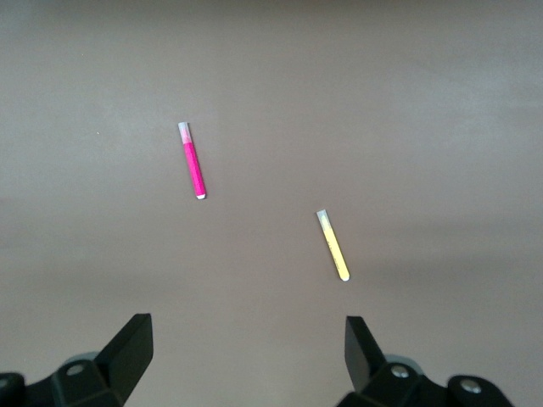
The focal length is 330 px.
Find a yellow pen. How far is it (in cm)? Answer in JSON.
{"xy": [333, 246], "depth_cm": 57.2}
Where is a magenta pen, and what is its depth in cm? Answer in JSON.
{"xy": [193, 160], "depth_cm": 56.1}
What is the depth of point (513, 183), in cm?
54.8
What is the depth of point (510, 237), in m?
0.559
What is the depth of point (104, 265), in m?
0.595
